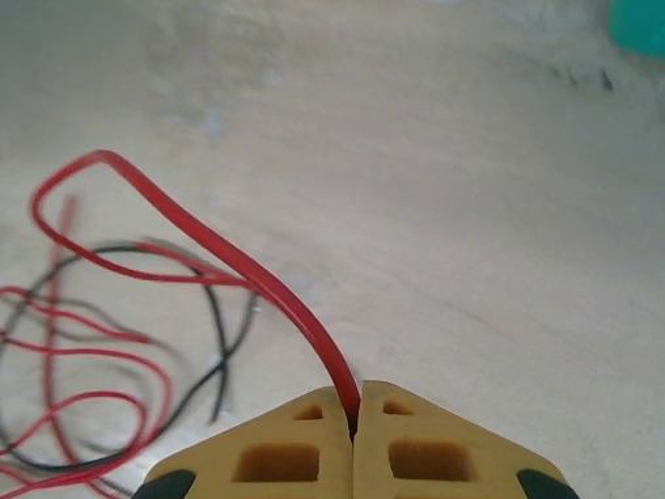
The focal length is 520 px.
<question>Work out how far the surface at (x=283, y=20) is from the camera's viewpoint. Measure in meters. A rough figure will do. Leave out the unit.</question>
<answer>0.30</answer>
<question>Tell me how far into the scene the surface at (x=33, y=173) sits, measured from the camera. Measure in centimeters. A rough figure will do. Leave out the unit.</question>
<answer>32</answer>
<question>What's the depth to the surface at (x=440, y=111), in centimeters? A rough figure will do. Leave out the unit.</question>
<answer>27</answer>
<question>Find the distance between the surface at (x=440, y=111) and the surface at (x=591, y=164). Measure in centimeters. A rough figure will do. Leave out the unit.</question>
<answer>8</answer>
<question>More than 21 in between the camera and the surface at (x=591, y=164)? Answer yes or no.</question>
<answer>No.</answer>
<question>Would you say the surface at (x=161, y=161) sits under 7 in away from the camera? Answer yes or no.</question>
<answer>No.</answer>
